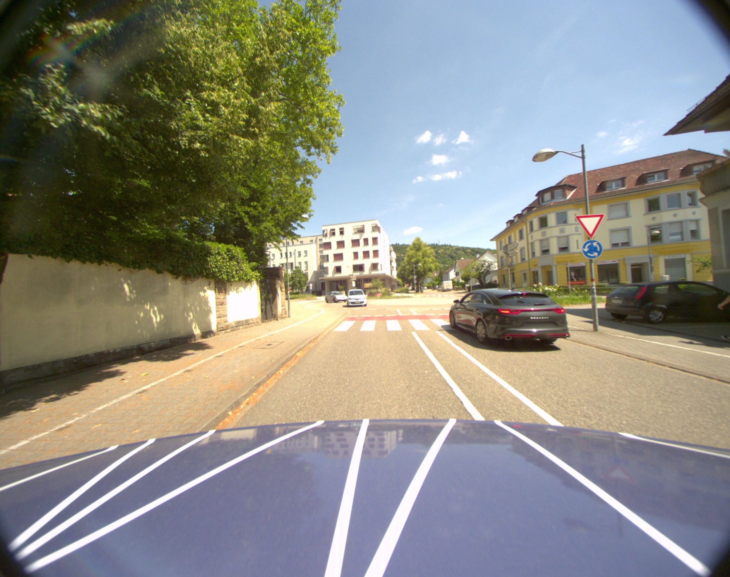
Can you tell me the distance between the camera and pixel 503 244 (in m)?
48.7

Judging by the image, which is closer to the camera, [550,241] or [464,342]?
[464,342]

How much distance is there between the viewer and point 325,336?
9144 mm

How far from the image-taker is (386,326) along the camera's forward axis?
36.5 feet

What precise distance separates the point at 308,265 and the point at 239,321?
59.6 m

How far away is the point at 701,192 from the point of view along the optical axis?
10706mm

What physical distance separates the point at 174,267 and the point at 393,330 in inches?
284

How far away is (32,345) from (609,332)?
14.1 meters

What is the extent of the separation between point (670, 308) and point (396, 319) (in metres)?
9.93

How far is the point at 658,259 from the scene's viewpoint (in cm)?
2828

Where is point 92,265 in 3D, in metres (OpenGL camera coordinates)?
(-5.35, 0.50, -5.00)

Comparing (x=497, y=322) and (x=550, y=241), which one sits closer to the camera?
(x=497, y=322)

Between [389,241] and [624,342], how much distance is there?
69577 millimetres

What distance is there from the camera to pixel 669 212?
27.4m

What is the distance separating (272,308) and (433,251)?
172 ft

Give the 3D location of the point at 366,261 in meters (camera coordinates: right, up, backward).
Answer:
(0.07, 6.64, -57.71)

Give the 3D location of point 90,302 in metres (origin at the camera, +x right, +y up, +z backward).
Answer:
(-5.43, -0.22, -5.04)

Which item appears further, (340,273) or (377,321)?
(340,273)

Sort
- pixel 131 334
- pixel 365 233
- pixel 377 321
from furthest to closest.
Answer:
pixel 365 233, pixel 377 321, pixel 131 334

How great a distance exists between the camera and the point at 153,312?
633 centimetres

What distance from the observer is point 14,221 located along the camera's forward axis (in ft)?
12.7

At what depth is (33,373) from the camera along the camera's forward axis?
13.7 feet

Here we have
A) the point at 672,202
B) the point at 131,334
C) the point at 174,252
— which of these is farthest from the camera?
the point at 672,202
